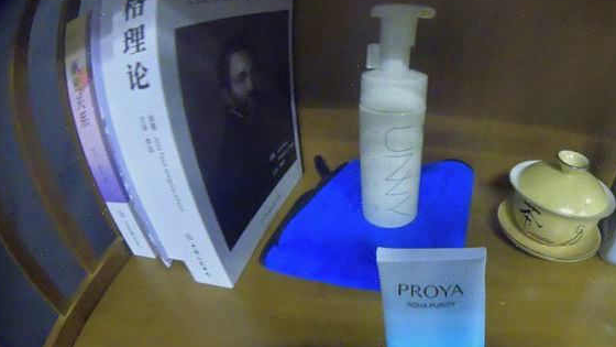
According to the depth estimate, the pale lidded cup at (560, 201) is 19 centimeters from the camera.
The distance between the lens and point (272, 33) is 26 centimeters.
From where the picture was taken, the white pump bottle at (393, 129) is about 22 centimeters away.
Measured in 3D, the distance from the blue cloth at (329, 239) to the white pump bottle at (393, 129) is 9 centimeters.
